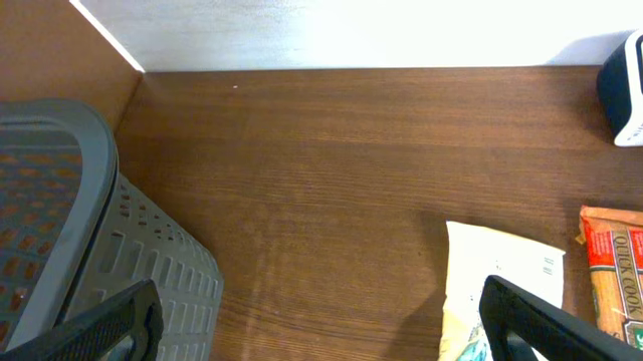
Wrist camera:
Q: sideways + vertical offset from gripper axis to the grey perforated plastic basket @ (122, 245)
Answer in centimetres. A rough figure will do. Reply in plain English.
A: The in-plane displacement from the gripper axis to the grey perforated plastic basket @ (122, 245) amounts to 14 centimeters left and 7 centimeters down.
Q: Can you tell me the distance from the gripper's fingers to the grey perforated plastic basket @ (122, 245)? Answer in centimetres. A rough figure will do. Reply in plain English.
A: Right now, the grey perforated plastic basket is 19 centimeters from the gripper tips.
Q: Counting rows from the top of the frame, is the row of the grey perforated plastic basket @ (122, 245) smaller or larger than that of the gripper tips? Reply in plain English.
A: The row number is smaller for the grey perforated plastic basket @ (122, 245).
